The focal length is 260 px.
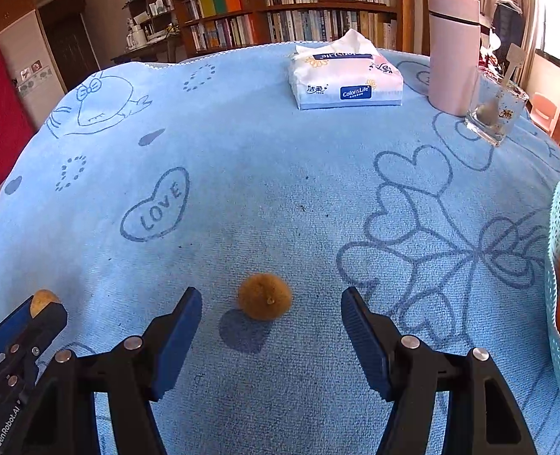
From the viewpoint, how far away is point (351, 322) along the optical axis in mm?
101

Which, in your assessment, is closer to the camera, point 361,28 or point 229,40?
point 361,28

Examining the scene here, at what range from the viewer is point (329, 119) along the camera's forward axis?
0.803ft

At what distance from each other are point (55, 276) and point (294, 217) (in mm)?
218

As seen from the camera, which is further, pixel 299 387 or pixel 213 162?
pixel 213 162

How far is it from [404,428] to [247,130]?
0.843 ft

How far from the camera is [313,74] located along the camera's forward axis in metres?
0.236

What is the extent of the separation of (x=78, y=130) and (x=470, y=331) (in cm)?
49.0

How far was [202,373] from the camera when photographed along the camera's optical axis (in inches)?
4.69

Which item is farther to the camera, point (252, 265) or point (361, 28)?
point (361, 28)

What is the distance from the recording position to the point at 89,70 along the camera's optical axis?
2.941 meters

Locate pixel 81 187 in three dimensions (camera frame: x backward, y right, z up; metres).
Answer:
(-0.231, -0.228, 0.046)

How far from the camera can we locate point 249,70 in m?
0.338

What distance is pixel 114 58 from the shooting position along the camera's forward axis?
1.872 metres

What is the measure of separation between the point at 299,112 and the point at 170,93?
0.235m

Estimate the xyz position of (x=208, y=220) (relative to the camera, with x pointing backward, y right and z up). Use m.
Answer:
(-0.183, -0.052, 0.005)

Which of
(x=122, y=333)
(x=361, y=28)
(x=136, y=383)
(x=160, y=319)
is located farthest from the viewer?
(x=361, y=28)

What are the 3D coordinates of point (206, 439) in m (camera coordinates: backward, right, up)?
(-0.095, -0.037, -0.109)

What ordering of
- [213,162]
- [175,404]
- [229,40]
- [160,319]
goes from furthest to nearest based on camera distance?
[229,40], [213,162], [175,404], [160,319]

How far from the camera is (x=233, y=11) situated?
3.797 ft

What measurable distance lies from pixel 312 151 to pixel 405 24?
1.043 meters

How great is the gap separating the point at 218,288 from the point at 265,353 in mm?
50

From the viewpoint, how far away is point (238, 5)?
45.08 inches
